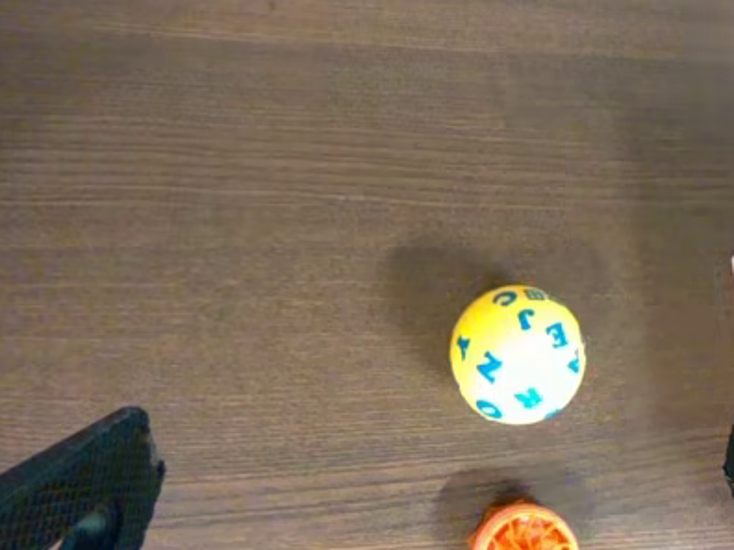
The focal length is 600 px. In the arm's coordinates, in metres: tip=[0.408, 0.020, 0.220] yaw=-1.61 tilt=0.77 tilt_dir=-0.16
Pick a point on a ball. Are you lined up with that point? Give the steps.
Ball: pixel (518, 360)
Spot straight below the gripper: (394, 421)
Offset right in the image ~ 0.051 m
Offset up in the image ~ 0.028 m
Image right, in the arm's axes = (cos(yaw), sin(yaw)) = (cos(-1.61), sin(-1.61)) = (-0.039, -0.999)
Image up, in the arm's axes = (-sin(yaw), cos(yaw)) = (0.999, -0.039)
Move = offset right * image right + offset up * image up = 0.051 * (-0.039, -0.999) + 0.028 * (0.999, -0.039) = (0.026, -0.052) m
Goal = tip + move = (0.408, 0.020) + (0.026, -0.052) = (0.434, -0.032) m
Length of the move = sqrt(0.026**2 + (-0.052)**2) = 0.058 m
Lined up (within 0.02 m)? 0.058 >= 0.02, so no
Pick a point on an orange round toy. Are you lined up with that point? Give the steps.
Orange round toy: pixel (523, 530)
Spot straight below the gripper: (394, 421)
Offset right in the image ~ 0.063 m
Offset up in the image ~ -0.049 m
Image right, in the arm's axes = (cos(yaw), sin(yaw)) = (cos(-1.61), sin(-1.61)) = (-0.039, -0.999)
Image up, in the arm's axes = (-sin(yaw), cos(yaw)) = (0.999, -0.039)
Move = offset right * image right + offset up * image up = 0.063 * (-0.039, -0.999) + (-0.049) * (0.999, -0.039) = (-0.051, -0.061) m
Goal = tip + move = (0.408, 0.020) + (-0.051, -0.061) = (0.357, -0.041) m
Length of the move = sqrt((-0.051)**2 + (-0.061)**2) = 0.080 m
Lined up (within 0.02 m)? 0.080 >= 0.02, so no
